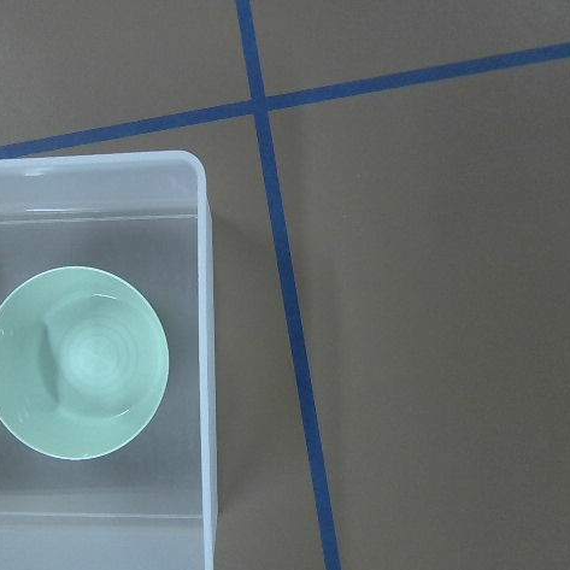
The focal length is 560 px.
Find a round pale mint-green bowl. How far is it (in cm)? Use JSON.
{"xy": [75, 340], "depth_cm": 39.5}
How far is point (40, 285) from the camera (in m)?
0.360
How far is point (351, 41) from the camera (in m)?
0.389
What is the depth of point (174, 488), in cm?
38.4
